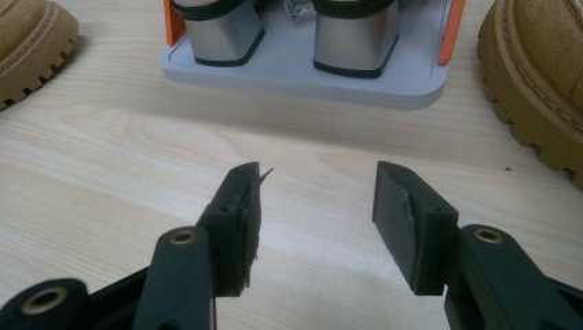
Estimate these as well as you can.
* **camera-to-surface at (465, 30) distance:** 8.9 inches
* **distance between the surface at (418, 15) and the surface at (418, 308):** 8.3 inches
* **distance camera to the surface at (286, 182):** 7.2 inches
